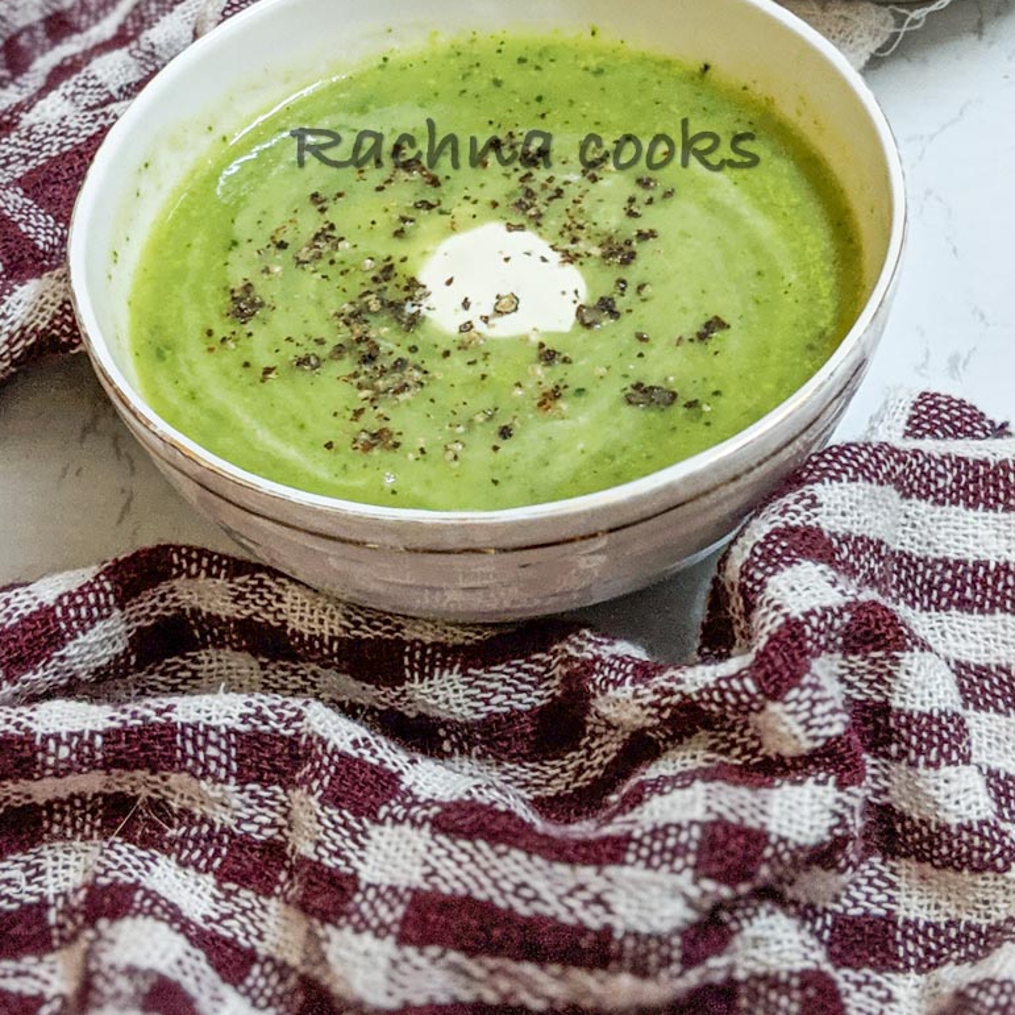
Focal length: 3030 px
The depth of pixel [199, 583] is 44.6 cm.
Seen from the camera, the bowl rim at [546, 508] lies at a depth of 41.3 cm.
Along the camera's viewing axis, the bowl of green soup at [487, 270] is 46.9 cm out.
The z-distance from the camera to pixel [262, 811] is 42.3 cm.
The distance of the bowl rim at [546, 508] from the bowl of green soup at [487, 270] is about 6.4 cm.
In this image, the depth of pixel [835, 686] is roughly 41.6 cm.
In this image, the depth of pixel [872, 595] is roughly 42.9 cm.
Pixel [262, 811] and pixel [199, 583] sit about 3.9 cm from each other.
